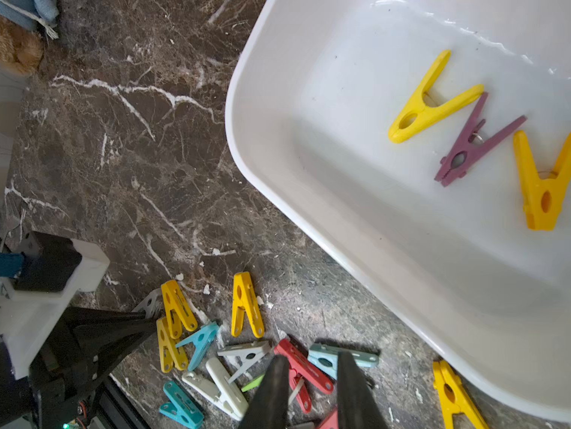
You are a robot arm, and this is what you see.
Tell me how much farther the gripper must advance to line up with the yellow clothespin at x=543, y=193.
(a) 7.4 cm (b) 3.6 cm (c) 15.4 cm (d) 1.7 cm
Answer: a
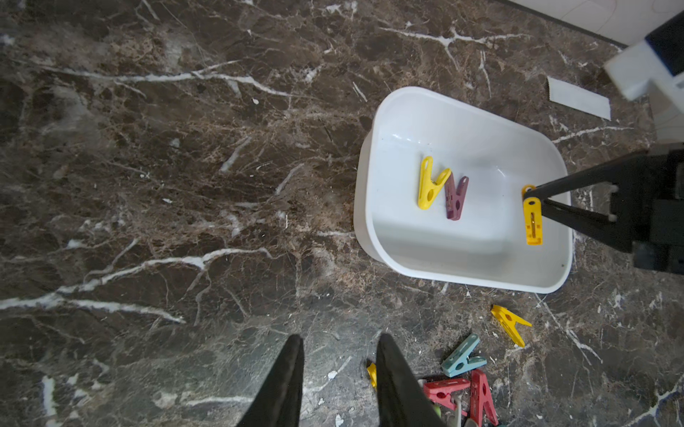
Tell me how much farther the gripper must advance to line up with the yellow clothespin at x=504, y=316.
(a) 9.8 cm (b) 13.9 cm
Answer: b
